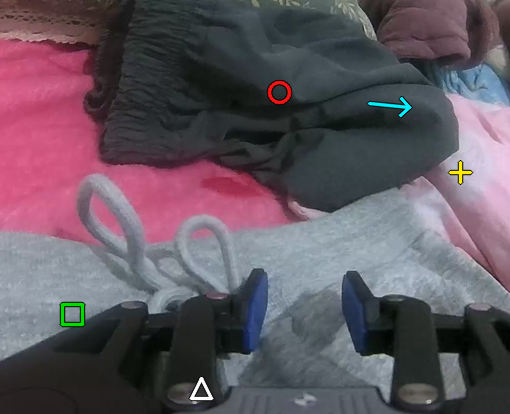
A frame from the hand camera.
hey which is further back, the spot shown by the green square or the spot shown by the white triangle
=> the spot shown by the green square
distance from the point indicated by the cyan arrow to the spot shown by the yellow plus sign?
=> 68 mm
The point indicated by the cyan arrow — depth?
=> 264 mm
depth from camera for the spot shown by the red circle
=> 231 mm
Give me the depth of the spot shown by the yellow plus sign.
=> 278 mm
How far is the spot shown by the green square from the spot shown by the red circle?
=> 171 mm
